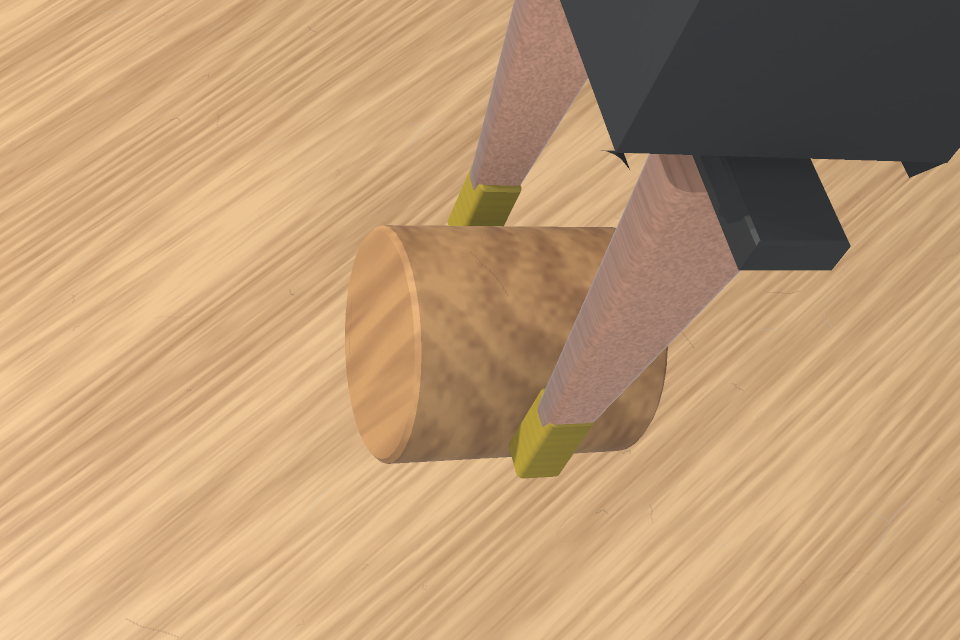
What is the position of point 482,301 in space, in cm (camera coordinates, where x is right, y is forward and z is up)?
(0.0, 24.6, 0.3)

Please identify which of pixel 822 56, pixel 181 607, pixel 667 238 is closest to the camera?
pixel 822 56

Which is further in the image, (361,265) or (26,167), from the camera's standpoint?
(26,167)

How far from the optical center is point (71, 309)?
47.4 centimetres

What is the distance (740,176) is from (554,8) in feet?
0.21

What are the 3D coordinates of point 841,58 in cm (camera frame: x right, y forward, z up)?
(4.2, 16.6, 3.0)

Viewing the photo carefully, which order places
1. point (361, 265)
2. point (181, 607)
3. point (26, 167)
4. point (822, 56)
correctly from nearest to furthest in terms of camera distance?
point (822, 56) → point (361, 265) → point (181, 607) → point (26, 167)

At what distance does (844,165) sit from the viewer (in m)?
0.52

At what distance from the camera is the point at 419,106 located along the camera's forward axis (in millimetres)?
524

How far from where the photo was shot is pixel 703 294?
210 mm

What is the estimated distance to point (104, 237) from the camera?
489 mm

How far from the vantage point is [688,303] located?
21.1 centimetres

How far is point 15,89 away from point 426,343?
33.5 cm

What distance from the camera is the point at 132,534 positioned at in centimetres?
43.3

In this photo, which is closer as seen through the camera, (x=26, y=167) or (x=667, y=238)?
(x=667, y=238)

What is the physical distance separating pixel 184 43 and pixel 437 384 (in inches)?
13.05

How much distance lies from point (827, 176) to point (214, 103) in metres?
0.22

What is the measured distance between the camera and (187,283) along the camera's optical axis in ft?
1.58

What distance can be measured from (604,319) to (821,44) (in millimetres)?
62

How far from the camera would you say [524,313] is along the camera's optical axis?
24.8 cm

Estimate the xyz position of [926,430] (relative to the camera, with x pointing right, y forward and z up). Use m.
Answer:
(0.144, 0.461, -0.036)
